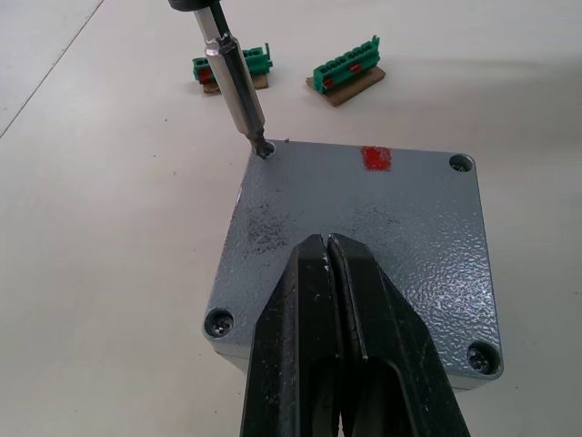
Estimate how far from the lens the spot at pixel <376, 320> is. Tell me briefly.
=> From the lens, the spot at pixel <376, 320> is about 6.4 centimeters away.
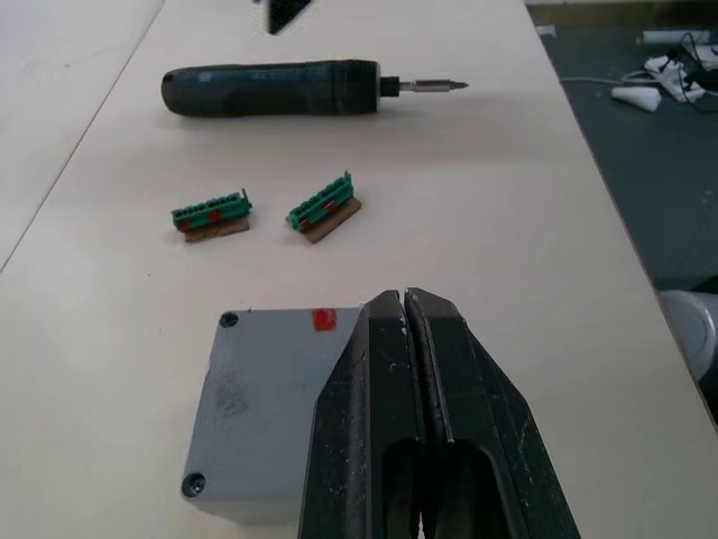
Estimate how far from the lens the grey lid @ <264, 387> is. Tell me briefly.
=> From the lens, the grey lid @ <264, 387> is about 14.8 centimeters away.
